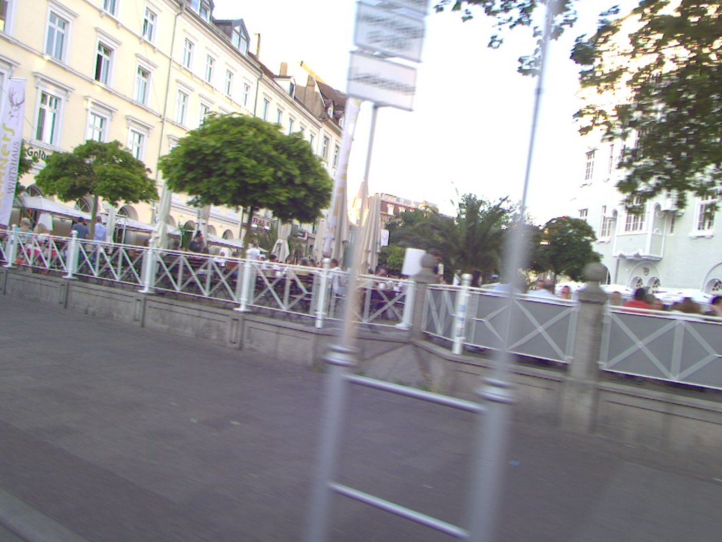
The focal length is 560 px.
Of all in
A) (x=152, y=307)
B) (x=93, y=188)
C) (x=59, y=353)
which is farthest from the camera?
(x=93, y=188)

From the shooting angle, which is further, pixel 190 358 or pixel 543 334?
pixel 190 358

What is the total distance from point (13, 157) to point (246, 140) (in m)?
7.69

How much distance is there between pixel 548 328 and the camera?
654 cm

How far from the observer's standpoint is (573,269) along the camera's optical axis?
1519 centimetres

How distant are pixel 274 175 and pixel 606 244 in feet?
96.8

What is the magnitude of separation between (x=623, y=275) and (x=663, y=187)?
24035 millimetres

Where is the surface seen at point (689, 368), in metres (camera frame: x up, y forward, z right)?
(-0.97, 5.76, 3.43)

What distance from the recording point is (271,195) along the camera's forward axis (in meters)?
9.75

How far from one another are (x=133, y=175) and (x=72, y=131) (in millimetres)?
17625

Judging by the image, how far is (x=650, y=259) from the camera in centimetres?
2990

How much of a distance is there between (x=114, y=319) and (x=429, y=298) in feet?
20.4

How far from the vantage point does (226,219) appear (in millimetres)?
41056

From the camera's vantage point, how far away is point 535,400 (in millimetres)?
6397

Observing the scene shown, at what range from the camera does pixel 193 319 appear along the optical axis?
31.6ft

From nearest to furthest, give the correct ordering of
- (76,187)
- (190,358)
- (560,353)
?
1. (560,353)
2. (190,358)
3. (76,187)

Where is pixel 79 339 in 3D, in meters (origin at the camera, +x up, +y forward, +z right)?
(-0.97, 8.37, -4.14)

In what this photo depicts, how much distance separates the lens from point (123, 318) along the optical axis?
1062cm

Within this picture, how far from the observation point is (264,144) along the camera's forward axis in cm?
1016

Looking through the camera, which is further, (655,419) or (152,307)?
(152,307)

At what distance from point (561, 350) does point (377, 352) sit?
2.85m

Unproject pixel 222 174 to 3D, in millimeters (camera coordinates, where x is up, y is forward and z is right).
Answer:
(1616, 9907, -2401)

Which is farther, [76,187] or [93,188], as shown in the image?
[76,187]
